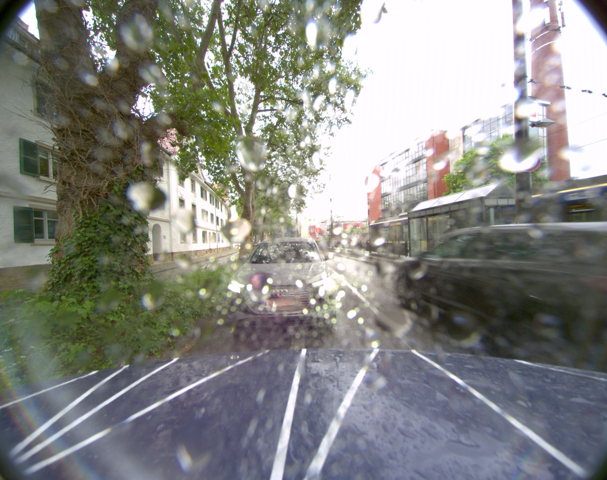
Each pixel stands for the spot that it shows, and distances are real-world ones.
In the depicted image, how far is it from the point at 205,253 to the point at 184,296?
25745mm

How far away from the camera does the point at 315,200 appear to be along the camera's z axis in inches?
761

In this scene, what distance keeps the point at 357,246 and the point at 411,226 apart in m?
8.71

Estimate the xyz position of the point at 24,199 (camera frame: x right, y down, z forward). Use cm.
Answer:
(-1194, -183, 907)

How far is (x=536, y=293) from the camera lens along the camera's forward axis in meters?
1.97

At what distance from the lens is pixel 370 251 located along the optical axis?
17172 millimetres

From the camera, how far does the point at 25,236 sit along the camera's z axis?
911 cm

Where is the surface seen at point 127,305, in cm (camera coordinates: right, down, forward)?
(-252, 90, 304)

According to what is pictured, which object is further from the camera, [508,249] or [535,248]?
[508,249]

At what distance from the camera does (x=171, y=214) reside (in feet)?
65.7

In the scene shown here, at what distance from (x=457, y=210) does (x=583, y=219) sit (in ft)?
11.2

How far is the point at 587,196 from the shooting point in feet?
22.7

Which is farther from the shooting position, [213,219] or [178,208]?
[213,219]

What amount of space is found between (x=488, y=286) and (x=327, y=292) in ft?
6.68

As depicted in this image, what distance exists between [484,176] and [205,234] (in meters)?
34.8

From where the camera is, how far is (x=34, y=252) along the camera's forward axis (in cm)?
943

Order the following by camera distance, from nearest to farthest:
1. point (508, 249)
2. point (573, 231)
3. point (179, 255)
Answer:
point (508, 249) < point (573, 231) < point (179, 255)

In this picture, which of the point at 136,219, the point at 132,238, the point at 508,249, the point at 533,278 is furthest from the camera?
the point at 136,219

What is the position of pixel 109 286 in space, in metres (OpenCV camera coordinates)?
(-2.72, 0.62, 2.98)

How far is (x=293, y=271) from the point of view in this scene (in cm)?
384

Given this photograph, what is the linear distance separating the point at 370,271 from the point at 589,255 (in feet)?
29.1

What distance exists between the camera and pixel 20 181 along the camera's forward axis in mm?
9042

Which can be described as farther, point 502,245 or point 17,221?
point 17,221
